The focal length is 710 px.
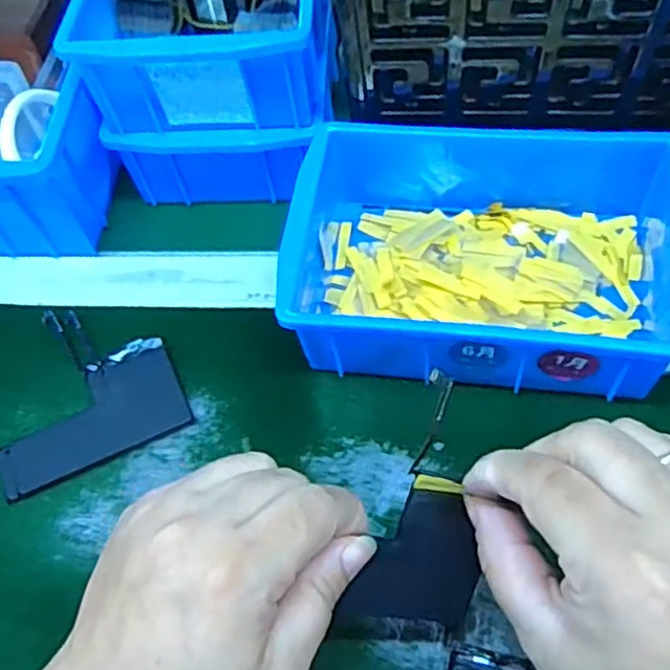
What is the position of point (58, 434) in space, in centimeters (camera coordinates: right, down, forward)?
(-15.1, 5.5, 38.9)

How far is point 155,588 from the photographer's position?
20.1 centimetres

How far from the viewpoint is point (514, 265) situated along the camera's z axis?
40.1 centimetres

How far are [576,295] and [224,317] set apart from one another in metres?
0.20

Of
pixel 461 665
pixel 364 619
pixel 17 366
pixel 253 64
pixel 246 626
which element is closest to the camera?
pixel 246 626

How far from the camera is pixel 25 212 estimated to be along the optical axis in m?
0.43

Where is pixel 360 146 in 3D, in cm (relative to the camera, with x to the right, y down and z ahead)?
(1.5, -10.9, 41.7)

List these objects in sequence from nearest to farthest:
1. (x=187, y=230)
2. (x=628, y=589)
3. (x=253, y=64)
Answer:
(x=628, y=589) → (x=253, y=64) → (x=187, y=230)

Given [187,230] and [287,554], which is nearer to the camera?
[287,554]

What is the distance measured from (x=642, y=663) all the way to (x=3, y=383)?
0.36 m

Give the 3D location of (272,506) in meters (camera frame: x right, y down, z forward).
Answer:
(-0.020, 0.054, 0.218)

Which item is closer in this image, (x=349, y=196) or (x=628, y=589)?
(x=628, y=589)

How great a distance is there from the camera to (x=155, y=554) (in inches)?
8.13

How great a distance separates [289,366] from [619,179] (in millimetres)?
214

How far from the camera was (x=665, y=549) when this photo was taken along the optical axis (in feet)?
0.58

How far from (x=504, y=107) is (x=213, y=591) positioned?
30.7cm

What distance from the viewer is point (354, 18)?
0.35 meters

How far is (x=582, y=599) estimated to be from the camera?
0.19 metres

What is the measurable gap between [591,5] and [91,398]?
321 mm

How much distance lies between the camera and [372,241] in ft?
1.40

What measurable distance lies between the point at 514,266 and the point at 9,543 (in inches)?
12.07

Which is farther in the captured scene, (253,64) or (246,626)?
(253,64)

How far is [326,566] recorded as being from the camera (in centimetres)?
23.1
